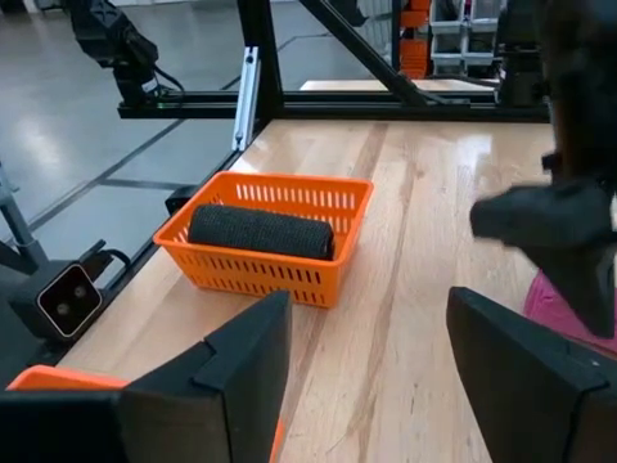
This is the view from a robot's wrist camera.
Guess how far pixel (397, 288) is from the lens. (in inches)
12.8 in.
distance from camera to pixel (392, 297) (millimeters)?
319 mm.
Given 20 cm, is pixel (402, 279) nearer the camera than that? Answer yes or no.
no
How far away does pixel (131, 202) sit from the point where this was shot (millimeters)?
It's 1973 mm away.
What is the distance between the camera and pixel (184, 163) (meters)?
Pixel (184, 163) sits about 2.266 m away.
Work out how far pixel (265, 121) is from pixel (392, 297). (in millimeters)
approx 410 mm
